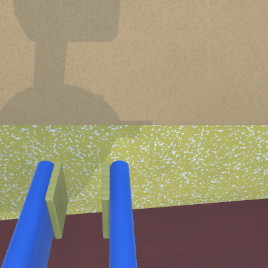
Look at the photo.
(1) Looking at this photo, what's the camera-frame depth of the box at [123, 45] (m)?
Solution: 0.15 m.
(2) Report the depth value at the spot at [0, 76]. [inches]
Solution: 6 in.
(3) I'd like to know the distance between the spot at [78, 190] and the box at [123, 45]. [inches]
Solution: 7 in.
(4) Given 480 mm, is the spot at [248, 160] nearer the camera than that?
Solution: Yes.
